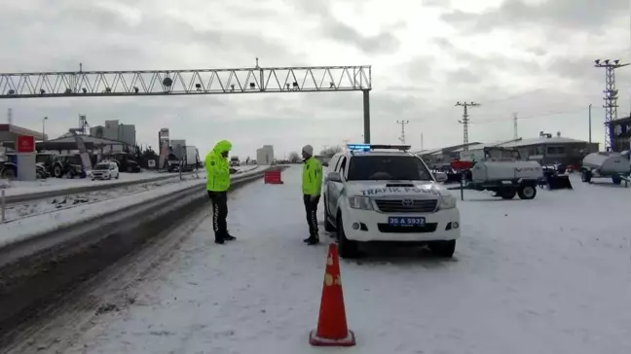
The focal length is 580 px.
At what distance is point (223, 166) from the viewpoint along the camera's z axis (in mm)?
11258

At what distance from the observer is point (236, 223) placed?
14.6 metres

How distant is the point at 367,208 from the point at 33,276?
491 centimetres

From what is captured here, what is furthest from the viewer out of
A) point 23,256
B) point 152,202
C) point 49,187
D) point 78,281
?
point 49,187

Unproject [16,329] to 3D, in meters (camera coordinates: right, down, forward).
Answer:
(-2.94, 1.50, 5.72)

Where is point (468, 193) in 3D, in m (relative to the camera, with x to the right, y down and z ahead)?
(7.21, 0.76, 27.41)

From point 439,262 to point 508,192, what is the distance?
15340 millimetres

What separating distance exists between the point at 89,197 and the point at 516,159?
18.3 m

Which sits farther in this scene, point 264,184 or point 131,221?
point 264,184

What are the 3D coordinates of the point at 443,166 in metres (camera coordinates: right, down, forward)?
(10.72, -0.86, 48.78)

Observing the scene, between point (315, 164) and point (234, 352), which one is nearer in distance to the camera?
point (234, 352)

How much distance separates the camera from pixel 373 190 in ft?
29.1

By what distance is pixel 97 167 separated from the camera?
4762 centimetres

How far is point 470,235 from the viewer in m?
11.8

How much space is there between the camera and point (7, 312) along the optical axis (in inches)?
250

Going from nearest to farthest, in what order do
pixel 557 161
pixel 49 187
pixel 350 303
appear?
pixel 350 303 < pixel 49 187 < pixel 557 161

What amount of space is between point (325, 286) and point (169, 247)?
20.0ft

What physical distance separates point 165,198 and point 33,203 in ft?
15.9

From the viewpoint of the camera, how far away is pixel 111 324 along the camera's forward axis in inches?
228

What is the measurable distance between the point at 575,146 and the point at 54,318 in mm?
74168

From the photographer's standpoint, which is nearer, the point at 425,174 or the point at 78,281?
the point at 78,281

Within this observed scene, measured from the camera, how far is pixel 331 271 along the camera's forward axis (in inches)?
213

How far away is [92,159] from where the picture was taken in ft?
236
